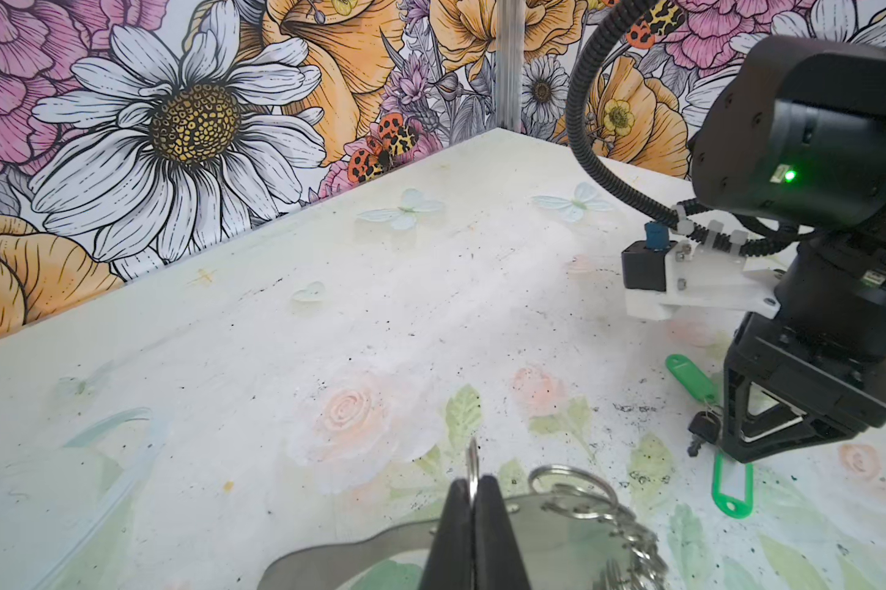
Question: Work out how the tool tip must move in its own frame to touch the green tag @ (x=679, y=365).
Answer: In the end effector's own frame, reaching the green tag @ (x=679, y=365) takes a move of 6.8 in to the right, 5.5 in down and 8.6 in forward.

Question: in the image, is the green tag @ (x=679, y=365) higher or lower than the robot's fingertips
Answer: The green tag @ (x=679, y=365) is higher in the image.

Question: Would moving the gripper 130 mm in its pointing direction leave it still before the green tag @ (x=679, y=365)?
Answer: yes

